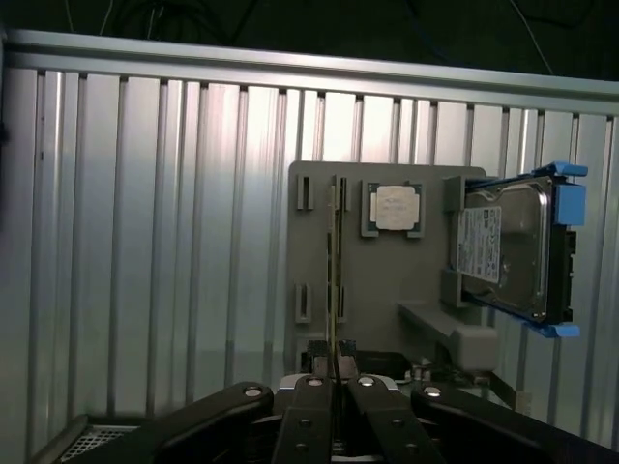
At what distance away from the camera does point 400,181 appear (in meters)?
0.39

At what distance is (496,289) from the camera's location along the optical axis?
304 millimetres

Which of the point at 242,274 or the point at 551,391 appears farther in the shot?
the point at 551,391

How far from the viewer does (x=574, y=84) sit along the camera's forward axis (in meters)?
0.41

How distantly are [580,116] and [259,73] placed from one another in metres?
0.35

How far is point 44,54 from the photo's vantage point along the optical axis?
0.37m

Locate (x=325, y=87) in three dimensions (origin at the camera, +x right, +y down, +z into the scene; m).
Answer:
(0.018, -0.154, 0.392)

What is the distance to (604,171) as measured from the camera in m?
0.42

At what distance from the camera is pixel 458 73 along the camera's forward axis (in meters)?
0.40

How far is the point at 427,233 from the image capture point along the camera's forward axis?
0.39 meters

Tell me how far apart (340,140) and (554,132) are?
0.773 ft

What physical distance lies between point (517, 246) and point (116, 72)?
401 millimetres

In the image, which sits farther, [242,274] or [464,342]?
[242,274]

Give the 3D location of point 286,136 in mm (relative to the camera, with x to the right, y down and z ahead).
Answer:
(-22, -103, 391)

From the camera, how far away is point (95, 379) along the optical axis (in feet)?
1.27

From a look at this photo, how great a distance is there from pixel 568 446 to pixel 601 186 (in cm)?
44.5

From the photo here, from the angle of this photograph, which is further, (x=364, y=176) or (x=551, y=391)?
(x=551, y=391)
